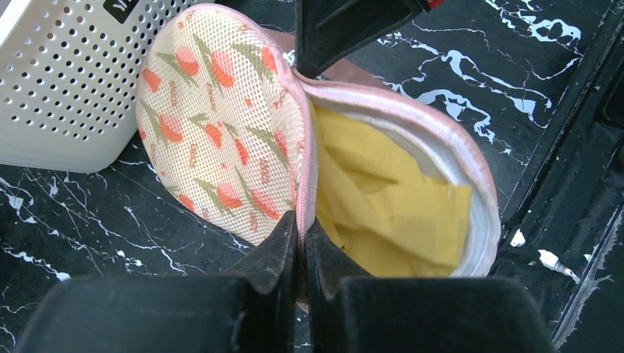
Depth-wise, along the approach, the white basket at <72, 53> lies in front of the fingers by 13 cm.
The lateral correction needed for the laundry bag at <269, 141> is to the left.
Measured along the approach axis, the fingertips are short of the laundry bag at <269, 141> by 5 cm.
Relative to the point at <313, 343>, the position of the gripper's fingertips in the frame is higher.
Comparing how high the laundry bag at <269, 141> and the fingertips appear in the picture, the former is higher.
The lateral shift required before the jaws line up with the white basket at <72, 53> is 17 cm left.
